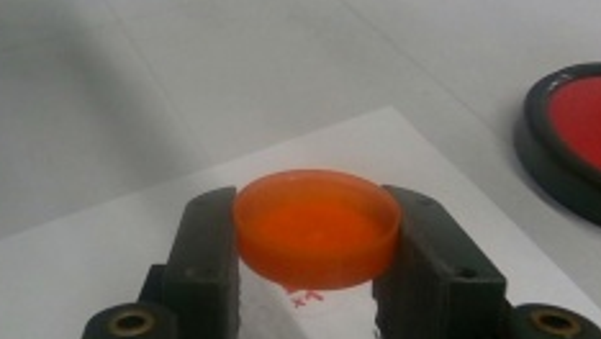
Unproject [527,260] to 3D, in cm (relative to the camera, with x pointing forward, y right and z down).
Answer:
(15.6, 6.2, 2.5)

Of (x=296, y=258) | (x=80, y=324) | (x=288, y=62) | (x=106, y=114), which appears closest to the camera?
(x=296, y=258)

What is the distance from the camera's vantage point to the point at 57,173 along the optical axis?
16.7 centimetres

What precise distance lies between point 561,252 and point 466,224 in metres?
0.026

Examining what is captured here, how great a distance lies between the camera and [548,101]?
0.609ft

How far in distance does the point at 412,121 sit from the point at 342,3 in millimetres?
79

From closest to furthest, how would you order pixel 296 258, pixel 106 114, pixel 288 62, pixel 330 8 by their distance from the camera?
pixel 296 258, pixel 106 114, pixel 288 62, pixel 330 8

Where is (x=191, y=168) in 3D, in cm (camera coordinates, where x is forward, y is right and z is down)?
(17.2, -3.4, 0.0)

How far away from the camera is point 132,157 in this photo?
174 millimetres

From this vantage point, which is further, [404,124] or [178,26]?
[178,26]

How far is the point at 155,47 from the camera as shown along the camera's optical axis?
0.710 feet

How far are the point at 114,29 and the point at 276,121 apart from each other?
85 millimetres

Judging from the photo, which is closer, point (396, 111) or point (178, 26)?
point (396, 111)

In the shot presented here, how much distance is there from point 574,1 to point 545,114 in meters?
0.105

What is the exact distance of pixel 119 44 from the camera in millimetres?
216

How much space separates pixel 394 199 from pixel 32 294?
101mm

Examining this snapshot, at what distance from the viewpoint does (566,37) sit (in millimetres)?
237

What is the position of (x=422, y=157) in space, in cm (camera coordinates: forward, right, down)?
(18.2, 3.8, -0.3)

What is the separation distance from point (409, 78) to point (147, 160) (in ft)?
0.330

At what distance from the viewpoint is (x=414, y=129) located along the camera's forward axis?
0.626 ft

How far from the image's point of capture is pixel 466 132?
0.192 metres

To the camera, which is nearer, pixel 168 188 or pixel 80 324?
pixel 80 324

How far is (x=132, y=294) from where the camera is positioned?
5.47 inches
